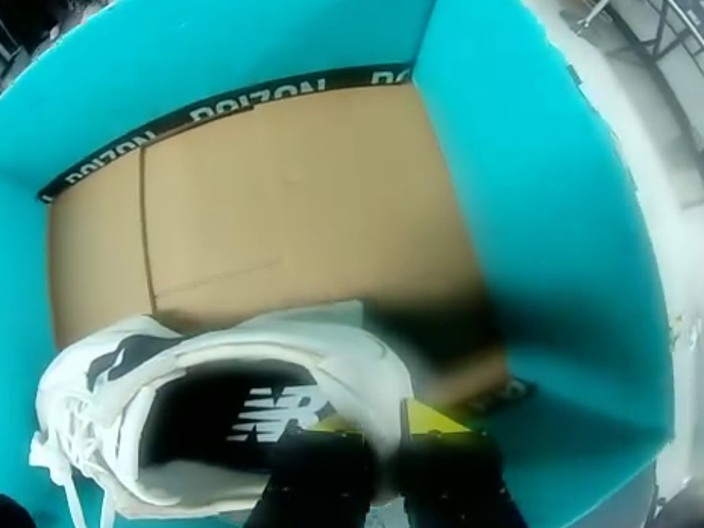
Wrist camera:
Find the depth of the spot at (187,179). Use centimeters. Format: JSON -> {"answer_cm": 23.3}
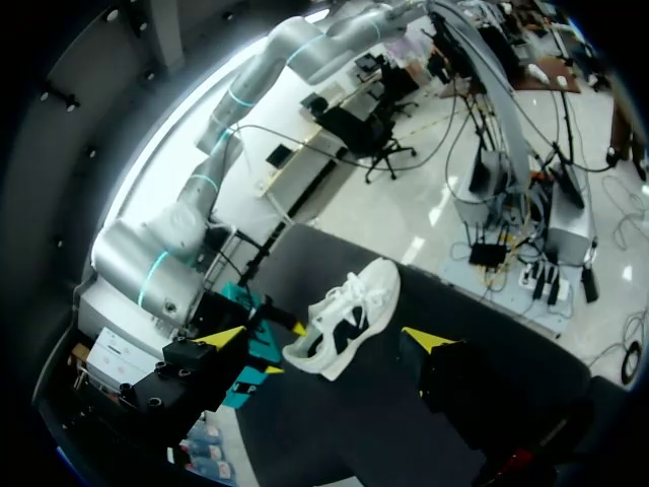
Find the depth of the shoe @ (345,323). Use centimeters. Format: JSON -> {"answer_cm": 38.1}
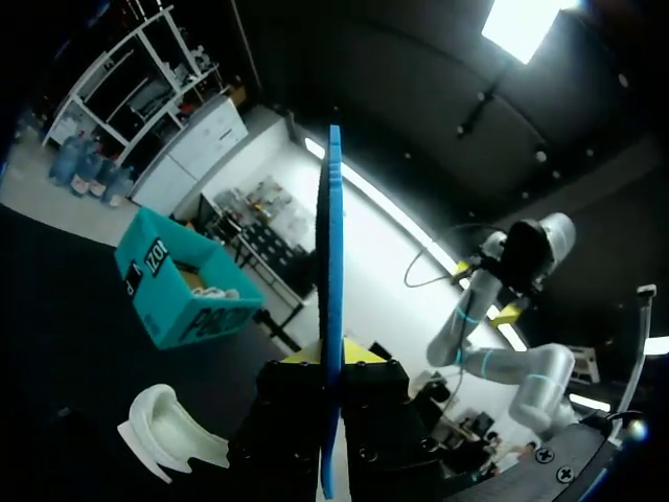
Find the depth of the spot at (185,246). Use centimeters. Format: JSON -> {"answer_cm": 58.3}
